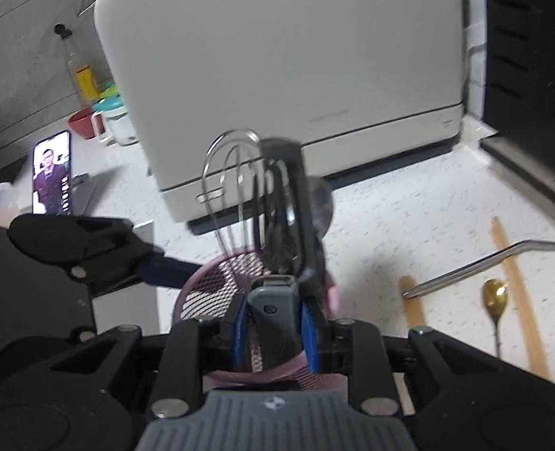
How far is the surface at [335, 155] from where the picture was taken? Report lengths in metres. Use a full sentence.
Seen from the camera, the surface at [335, 155] lies at a depth of 0.385 m.
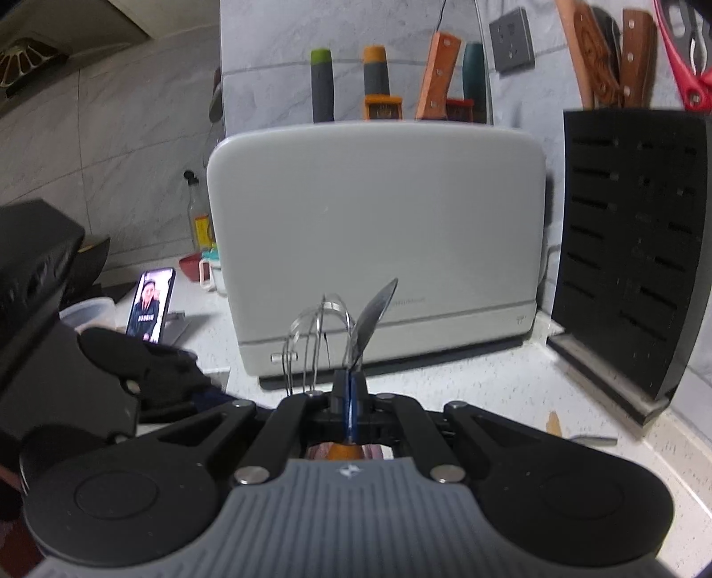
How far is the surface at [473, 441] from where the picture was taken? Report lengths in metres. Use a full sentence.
Seen from the camera, the surface at [473, 441] lies at a depth of 0.067 m.
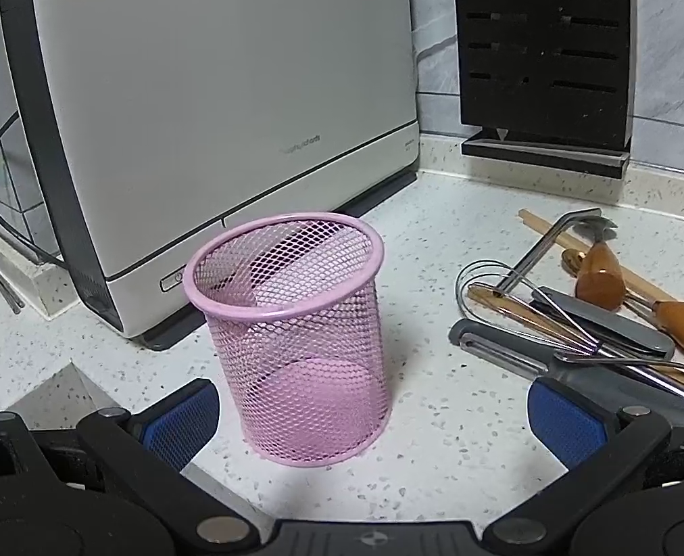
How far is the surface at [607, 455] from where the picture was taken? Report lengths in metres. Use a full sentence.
Seen from the camera, the surface at [607, 455] lies at a depth of 0.076 m.
